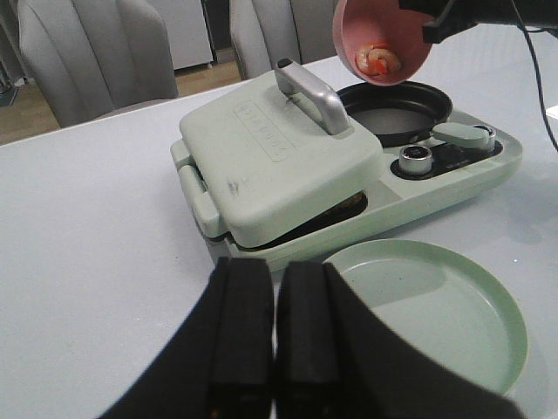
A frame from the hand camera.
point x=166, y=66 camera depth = 161.7 cm
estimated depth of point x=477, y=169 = 45.5 cm
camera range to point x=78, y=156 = 72.3 cm
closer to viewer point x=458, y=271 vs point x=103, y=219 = point x=458, y=271
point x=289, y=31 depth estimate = 138.7 cm
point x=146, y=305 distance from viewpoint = 43.6 cm
